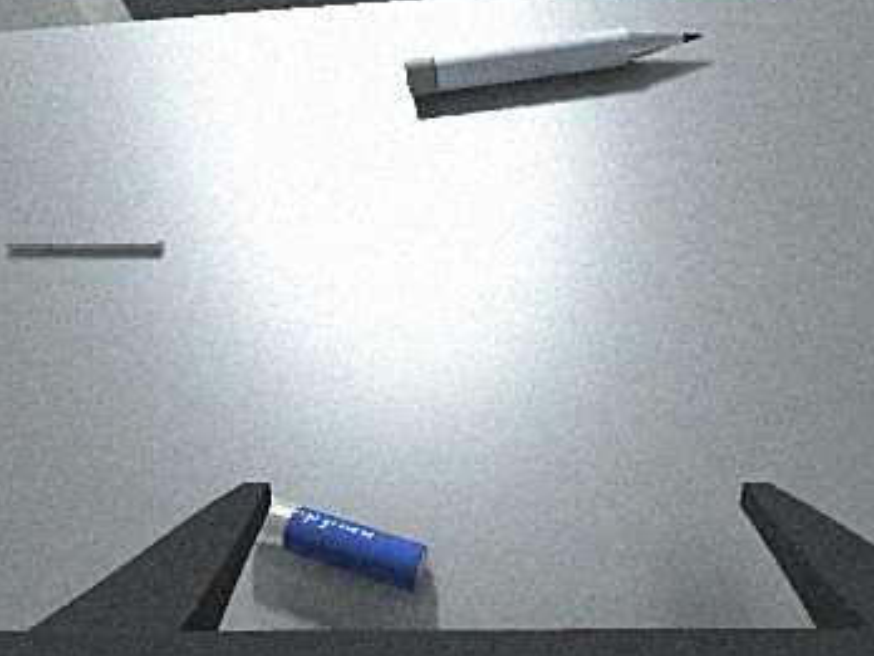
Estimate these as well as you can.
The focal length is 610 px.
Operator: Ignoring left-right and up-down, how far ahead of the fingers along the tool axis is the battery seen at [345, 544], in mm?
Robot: approximately 11 millimeters
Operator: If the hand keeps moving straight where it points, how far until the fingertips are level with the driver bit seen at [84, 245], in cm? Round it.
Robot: approximately 10 centimeters
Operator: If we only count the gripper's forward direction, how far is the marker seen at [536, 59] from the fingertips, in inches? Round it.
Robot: approximately 6 inches
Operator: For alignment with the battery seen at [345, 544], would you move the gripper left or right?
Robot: left
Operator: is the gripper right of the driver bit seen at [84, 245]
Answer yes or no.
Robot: yes
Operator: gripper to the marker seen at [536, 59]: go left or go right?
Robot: right
